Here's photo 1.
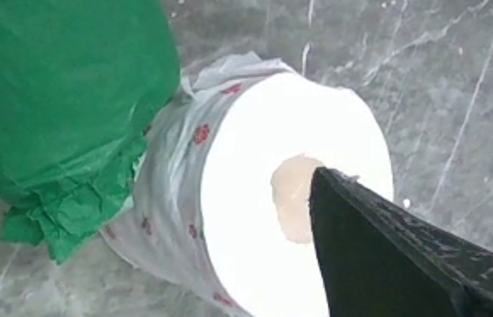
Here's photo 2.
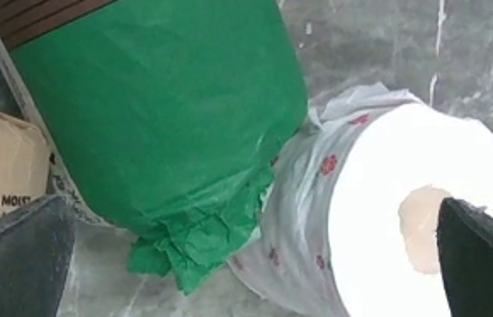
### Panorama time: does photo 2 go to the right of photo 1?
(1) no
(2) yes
(1) no

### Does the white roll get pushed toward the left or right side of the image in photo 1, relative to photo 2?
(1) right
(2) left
(2) left

